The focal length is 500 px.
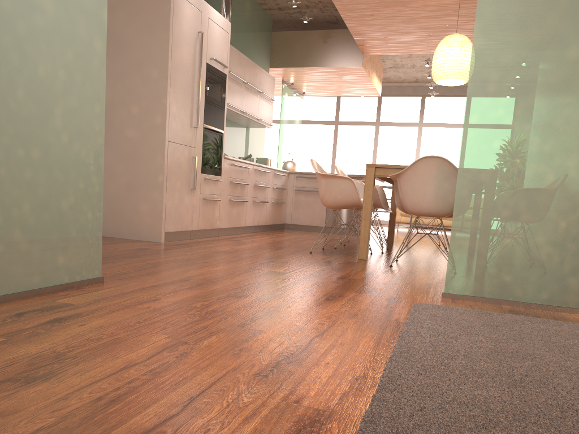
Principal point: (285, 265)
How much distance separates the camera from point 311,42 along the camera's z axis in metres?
8.07

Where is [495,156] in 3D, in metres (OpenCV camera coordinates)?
(1.07, -0.56, 2.55)

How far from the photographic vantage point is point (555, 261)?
2.52 meters

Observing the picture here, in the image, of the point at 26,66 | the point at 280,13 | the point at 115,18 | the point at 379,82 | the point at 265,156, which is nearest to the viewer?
the point at 26,66

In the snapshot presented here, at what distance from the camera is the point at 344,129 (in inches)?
489

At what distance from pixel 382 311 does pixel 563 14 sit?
1683 mm

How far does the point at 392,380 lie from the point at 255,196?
5354 millimetres

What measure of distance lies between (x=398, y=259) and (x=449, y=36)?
7.59ft

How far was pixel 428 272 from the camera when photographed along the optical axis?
12.3ft

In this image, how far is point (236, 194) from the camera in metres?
5.92

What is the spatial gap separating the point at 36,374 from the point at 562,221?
94.8 inches

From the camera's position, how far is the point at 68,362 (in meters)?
1.32

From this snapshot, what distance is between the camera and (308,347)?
1.60m

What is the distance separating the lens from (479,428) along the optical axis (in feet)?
3.44

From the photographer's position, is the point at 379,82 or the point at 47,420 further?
the point at 379,82

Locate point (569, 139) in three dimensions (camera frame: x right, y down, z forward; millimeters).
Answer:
(1386, -615, 2441)

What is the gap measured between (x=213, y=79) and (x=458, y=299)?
358 cm

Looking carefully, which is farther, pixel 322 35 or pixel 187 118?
pixel 322 35

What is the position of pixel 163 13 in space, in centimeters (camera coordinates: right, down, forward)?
(-105, -215, 426)

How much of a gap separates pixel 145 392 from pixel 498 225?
2076 mm

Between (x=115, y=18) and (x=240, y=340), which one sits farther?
(x=115, y=18)

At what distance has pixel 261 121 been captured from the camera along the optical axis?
725 cm

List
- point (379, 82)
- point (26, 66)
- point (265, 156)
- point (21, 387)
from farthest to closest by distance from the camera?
point (265, 156) > point (379, 82) > point (26, 66) > point (21, 387)
